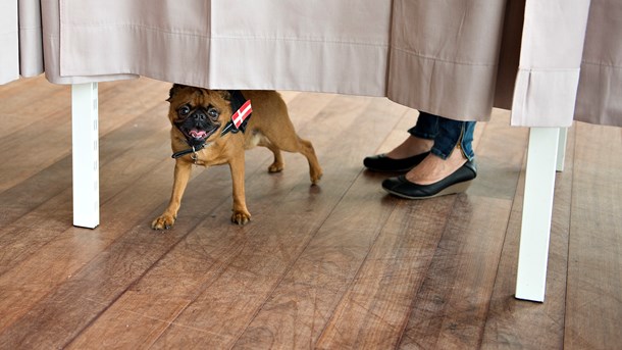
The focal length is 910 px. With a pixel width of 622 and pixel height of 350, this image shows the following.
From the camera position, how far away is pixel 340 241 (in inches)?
80.2

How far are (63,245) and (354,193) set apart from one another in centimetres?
75

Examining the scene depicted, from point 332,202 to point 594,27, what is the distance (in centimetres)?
87

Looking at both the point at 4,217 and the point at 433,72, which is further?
the point at 4,217

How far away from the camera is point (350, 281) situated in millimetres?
1846

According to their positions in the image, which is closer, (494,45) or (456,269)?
(494,45)

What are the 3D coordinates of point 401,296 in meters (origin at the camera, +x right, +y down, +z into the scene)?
(0.18, 0.24, 1.79)

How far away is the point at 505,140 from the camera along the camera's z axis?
9.21 feet

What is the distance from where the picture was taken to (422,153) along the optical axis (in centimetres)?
251

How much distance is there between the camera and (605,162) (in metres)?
2.65

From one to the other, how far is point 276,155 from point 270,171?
0.05m

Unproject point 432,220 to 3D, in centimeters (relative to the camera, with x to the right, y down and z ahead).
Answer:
(29, 11, 217)

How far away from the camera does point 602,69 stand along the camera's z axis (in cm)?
161

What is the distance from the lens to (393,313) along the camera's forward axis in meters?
1.72

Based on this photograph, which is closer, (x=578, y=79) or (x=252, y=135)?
(x=578, y=79)

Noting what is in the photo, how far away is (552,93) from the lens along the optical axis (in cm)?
157

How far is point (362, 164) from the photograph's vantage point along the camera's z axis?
2.55 m

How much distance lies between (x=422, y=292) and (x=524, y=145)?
1089 mm

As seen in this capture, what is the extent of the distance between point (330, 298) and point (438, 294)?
0.22 metres

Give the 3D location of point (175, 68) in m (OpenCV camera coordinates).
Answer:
(-0.27, -0.21, 1.82)

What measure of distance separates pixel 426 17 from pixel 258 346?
65 cm
